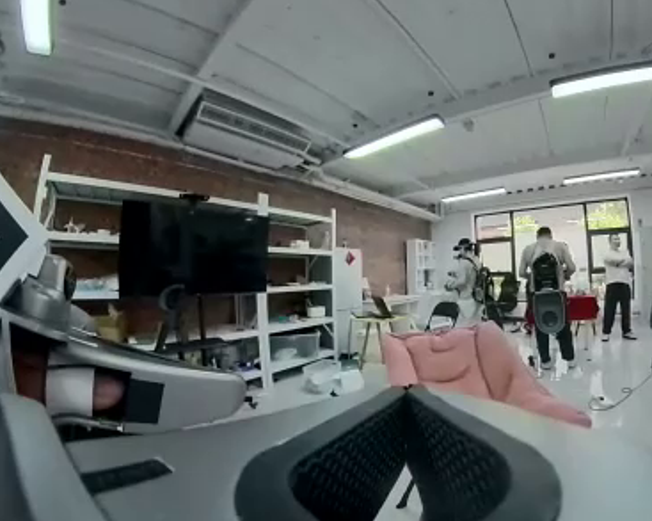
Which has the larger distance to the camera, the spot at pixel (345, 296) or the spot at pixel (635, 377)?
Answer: The spot at pixel (345, 296)
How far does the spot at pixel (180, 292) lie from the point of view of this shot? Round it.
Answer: 1.6 metres
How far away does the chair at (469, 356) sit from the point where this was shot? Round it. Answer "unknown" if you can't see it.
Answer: 1.1 metres
